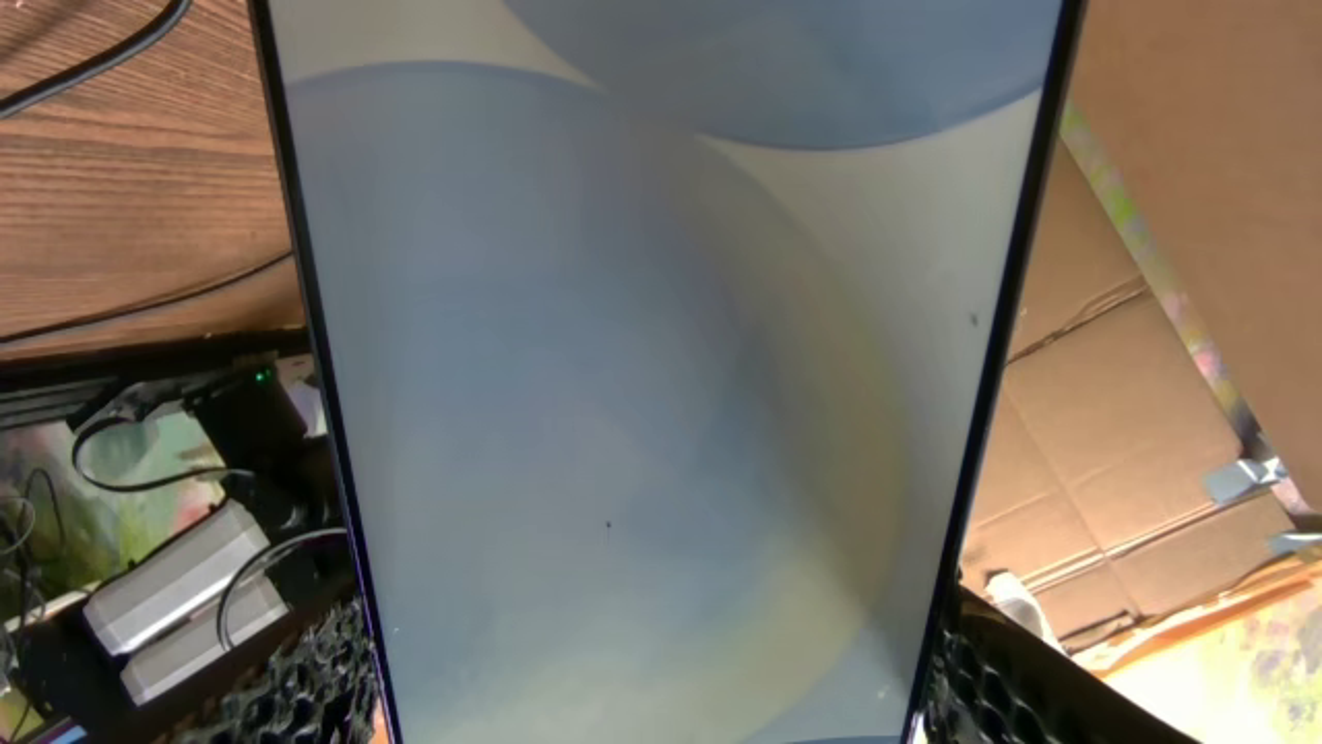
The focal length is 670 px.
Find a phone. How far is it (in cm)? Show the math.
Pixel: (664, 209)
Edge pixels: (321, 372), (998, 372)
Size in the image = 998 - 321 = 677 px
Physical size ~ 7.8 cm
Depth = focal length * physical size / size in the image = 670 * 7.8 / 677 = 7.7 cm
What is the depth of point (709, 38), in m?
0.064
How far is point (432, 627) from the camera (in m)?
0.089
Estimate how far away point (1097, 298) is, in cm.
86.2
